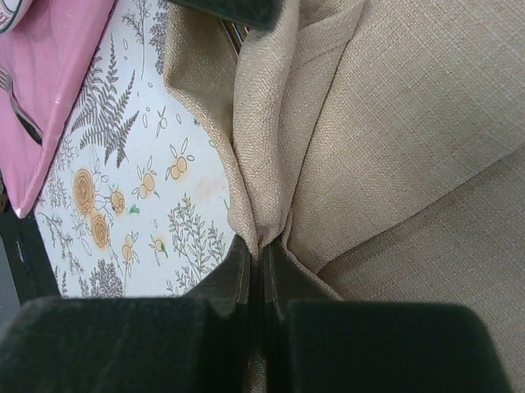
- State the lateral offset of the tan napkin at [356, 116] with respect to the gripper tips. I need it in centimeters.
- 3.7 centimeters to the right to line up with the tan napkin at [356, 116].
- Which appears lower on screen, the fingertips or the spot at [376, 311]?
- The spot at [376, 311] is lower in the image.
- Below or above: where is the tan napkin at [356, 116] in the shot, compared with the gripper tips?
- In the shot, the tan napkin at [356, 116] is above the gripper tips.
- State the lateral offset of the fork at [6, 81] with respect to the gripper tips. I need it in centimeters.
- 28.2 centimeters to the left to line up with the fork at [6, 81].
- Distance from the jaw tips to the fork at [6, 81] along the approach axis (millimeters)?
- Something like 243 millimeters.
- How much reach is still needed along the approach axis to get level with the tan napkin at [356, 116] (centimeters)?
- 2.1 centimeters more.
